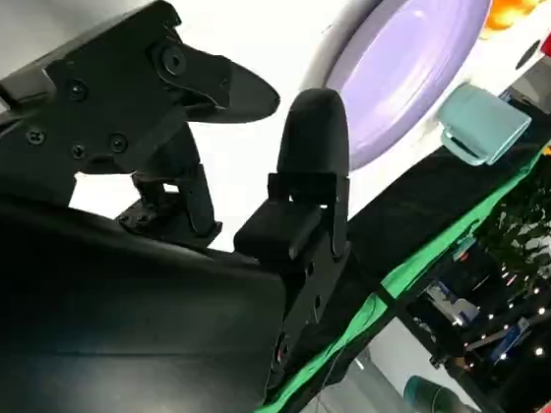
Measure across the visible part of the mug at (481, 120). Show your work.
True size ≈ 9.1 cm
Edges: (459, 158), (496, 96)
Size in pixels = √((496 - 459)² + (158 - 96)²) = 72 px
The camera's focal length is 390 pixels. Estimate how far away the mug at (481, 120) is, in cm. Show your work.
Distance from the camera = focal length × true size / size in pixels = 390 × 9.1 / 72 = 49.3 cm
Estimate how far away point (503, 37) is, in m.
0.499
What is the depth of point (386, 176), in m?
0.576
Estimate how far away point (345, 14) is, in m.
0.236
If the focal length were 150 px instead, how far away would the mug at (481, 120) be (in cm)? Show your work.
Distance from the camera = focal length × true size / size in pixels = 150 × 9.1 / 72 = 19.0 cm
